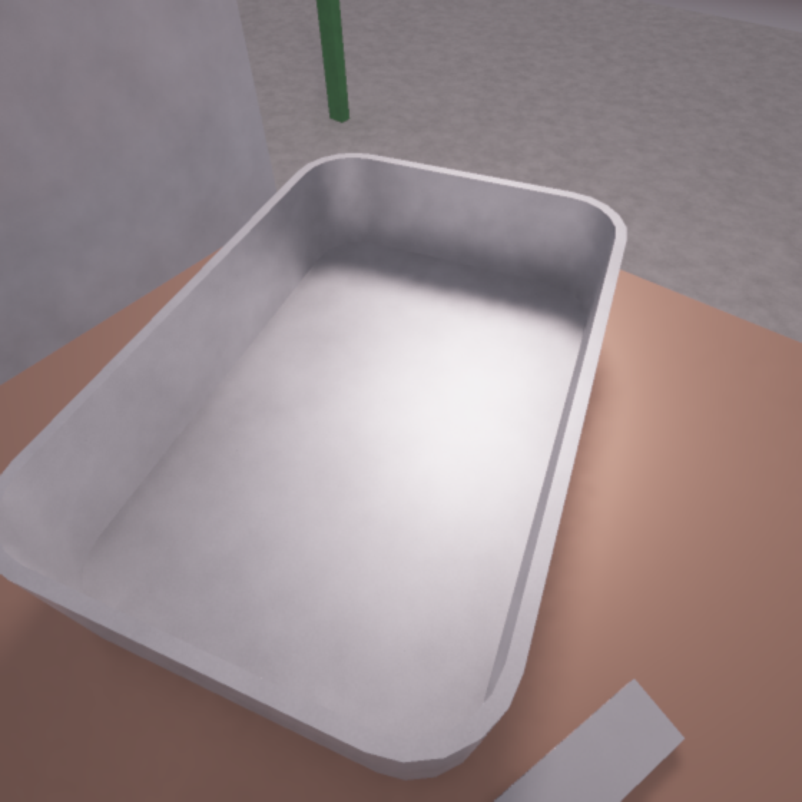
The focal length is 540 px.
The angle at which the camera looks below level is 52°.
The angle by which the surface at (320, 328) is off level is 0°.
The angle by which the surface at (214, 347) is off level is 90°.
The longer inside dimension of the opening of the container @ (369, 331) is 29.1 centimeters.
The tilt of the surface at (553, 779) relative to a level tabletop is 0°.
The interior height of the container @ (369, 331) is 6.5 centimeters.
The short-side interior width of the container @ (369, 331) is 19.1 centimeters.
